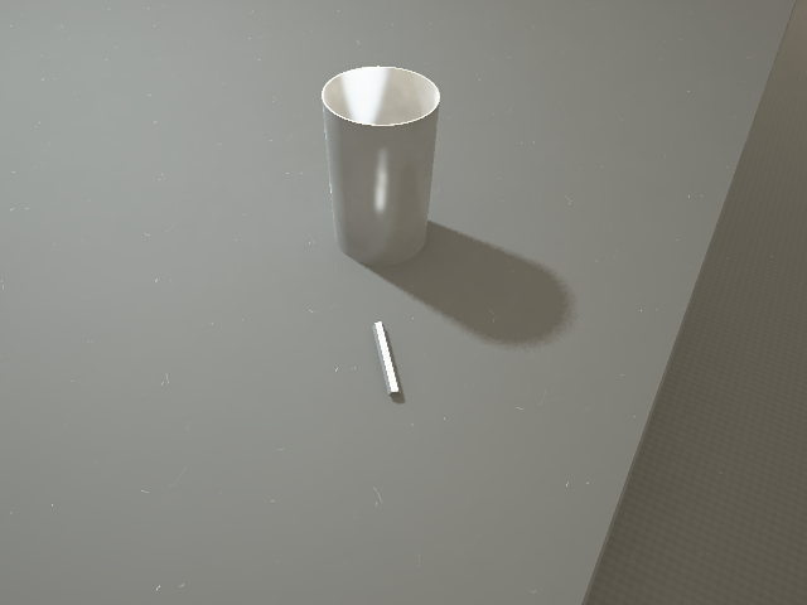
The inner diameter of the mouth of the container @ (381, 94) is 0.08m.
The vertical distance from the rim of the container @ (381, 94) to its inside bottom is 0.13m.
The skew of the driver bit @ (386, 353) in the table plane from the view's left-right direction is 78°.
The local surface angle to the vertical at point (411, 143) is 1°.
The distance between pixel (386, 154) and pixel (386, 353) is 0.14m.
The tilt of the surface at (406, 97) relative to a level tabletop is 89°.
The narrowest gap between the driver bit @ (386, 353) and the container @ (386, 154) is 0.07m.
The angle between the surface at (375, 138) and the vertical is 1°.
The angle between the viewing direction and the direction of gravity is 43°.
